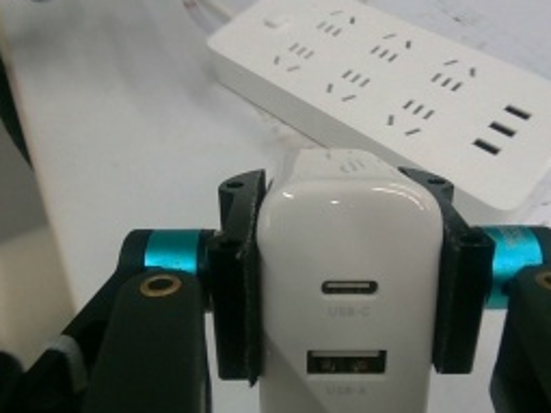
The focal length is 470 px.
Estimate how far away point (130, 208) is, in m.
0.273
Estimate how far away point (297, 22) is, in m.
0.295
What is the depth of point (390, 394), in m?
0.092
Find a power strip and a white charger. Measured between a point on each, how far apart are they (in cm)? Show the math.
Power strip: pixel (381, 89), depth ~ 25.4 cm
White charger: pixel (348, 236), depth ~ 8.2 cm
Offset across the image ~ 8.8 cm
Depth offset = 25.4 - 8.2 = 17.2 cm
Straight-line distance = sqrt(offset across the image**2 + depth offset**2) = sqrt(8.8**2 + 17.2**2) = 19.3 cm
